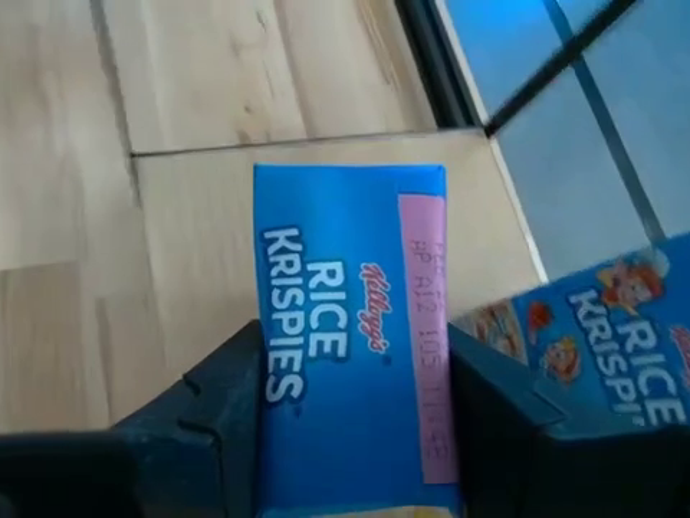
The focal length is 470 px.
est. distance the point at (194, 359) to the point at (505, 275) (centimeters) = 16.7
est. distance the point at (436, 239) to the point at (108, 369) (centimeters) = 19.8
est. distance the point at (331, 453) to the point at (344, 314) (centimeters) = 2.4
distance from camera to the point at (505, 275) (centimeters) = 25.9
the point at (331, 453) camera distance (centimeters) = 7.8
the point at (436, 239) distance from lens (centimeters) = 9.1
